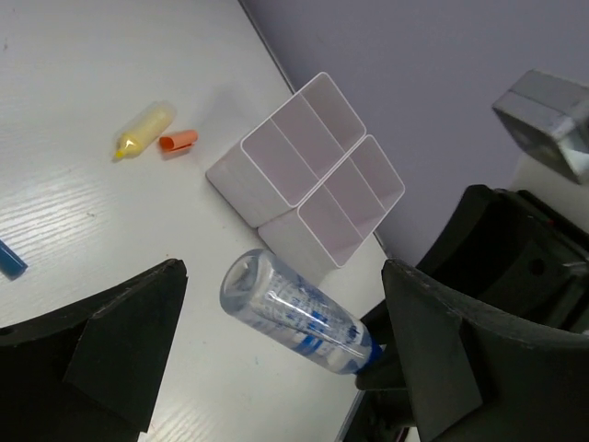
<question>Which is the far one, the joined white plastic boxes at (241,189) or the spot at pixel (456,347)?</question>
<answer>The joined white plastic boxes at (241,189).</answer>
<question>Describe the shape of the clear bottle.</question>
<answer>It is a long, roughly cylindrical shape with a rounded base.</answer>
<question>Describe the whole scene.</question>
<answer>A black gripper reaches over a pale tabletop, with a clear bottle with blue markings between its fingers. Beyond it are white open boxes with compartments, a yellow tube and a small orange piece. Part of a blue object shows at the left edge, and a plain grey surface lies beyond the table.</answer>
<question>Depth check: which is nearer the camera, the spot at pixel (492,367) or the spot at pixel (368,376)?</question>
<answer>The spot at pixel (492,367).</answer>
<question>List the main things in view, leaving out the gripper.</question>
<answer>Bottle, compartment boxes, yellow tube, orange piece, blue object</answer>
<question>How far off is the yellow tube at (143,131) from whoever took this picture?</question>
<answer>36.5 cm.</answer>
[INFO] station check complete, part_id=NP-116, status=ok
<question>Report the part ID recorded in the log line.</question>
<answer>NP-116</answer>
